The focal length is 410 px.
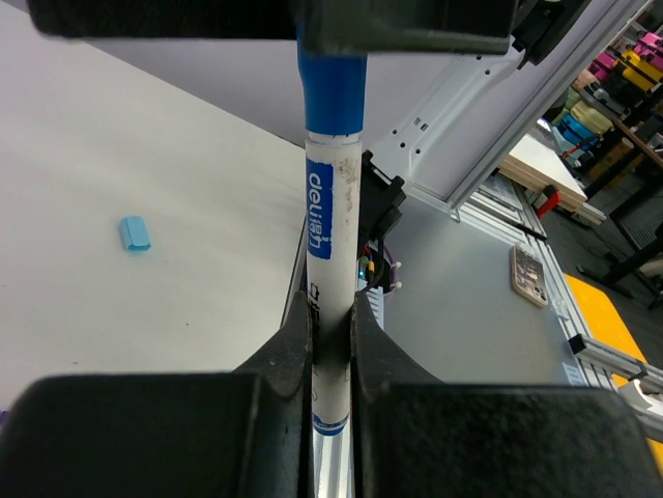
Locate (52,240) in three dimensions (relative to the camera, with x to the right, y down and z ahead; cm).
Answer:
(-27.5, -1.0, 38.8)

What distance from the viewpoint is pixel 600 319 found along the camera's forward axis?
64.76 inches

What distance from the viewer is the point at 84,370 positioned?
0.327 meters

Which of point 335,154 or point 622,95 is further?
point 622,95

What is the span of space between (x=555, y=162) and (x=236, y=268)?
3.546 feet

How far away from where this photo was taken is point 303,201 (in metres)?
0.622

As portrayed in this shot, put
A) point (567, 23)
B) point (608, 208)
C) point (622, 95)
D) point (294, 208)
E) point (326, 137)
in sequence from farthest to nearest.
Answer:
point (622, 95) → point (608, 208) → point (294, 208) → point (567, 23) → point (326, 137)

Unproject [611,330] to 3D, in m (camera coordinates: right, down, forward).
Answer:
(1.105, 0.321, 1.621)

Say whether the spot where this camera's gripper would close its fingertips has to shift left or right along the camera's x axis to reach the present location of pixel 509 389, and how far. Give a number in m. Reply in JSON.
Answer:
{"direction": "right", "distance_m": 0.016}

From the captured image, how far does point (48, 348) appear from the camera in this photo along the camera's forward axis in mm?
325

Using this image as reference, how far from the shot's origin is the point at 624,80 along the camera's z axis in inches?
195.82

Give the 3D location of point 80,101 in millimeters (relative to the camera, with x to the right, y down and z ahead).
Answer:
(-344, -200, 538)

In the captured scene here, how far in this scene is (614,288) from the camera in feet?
10.910

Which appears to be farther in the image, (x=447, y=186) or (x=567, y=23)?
(x=447, y=186)

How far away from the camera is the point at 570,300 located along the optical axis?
2.687 feet

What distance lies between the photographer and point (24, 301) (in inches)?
13.37

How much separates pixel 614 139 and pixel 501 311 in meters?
4.363

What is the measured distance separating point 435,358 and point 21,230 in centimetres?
47.8

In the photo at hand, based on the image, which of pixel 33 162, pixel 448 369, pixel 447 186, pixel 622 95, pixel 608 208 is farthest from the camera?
pixel 622 95

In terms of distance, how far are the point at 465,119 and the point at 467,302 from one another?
0.332 m

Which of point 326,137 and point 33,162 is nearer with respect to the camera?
point 326,137

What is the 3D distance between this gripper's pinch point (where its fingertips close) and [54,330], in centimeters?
30.4

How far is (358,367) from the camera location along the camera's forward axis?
0.288 ft

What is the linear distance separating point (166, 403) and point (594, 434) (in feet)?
0.113

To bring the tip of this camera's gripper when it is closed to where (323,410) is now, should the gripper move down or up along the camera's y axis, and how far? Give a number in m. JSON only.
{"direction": "down", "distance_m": 0.038}

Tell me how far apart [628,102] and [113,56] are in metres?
5.984

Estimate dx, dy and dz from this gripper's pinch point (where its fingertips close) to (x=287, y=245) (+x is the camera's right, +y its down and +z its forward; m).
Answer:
(-0.065, -0.026, 0.392)
